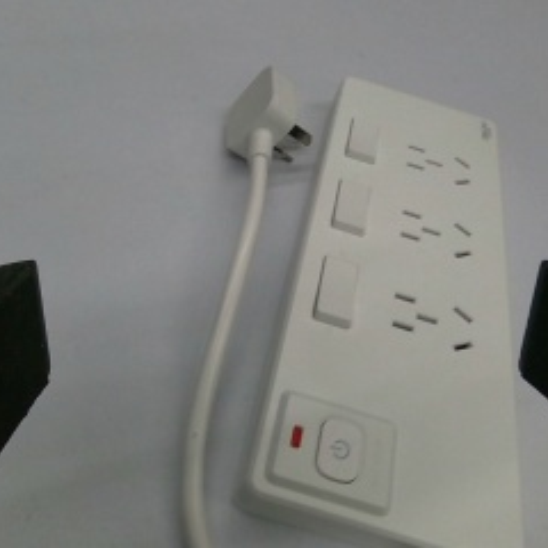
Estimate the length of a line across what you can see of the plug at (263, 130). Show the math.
Actual span ≈ 3.7 cm
Edges: (241, 156), (294, 96)
Apparent span = √((294 − 241)² + (156 − 96)²) = 80 px
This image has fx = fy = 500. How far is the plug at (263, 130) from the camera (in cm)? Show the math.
Distance from the camera = focal length × actual span / apparent span = 500 × 3.7 / 80 = 23.1 cm
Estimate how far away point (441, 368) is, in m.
0.177
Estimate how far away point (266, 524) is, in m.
0.162
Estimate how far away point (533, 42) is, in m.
0.376
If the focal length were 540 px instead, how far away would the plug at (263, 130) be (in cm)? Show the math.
Distance from the camera = focal length × actual span / apparent span = 540 × 3.7 / 80 = 25.0 cm
